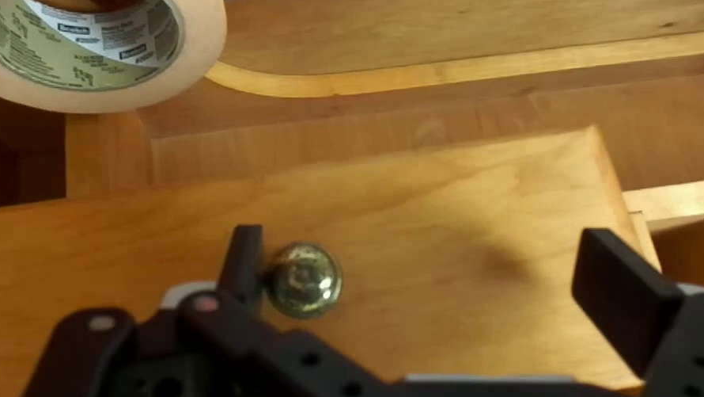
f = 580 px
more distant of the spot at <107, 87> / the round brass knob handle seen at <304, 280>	The spot at <107, 87>
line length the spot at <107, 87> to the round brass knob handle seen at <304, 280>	0.165 m
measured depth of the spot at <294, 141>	0.459 m
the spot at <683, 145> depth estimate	0.493 m
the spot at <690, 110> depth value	0.503 m
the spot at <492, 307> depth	0.182 m
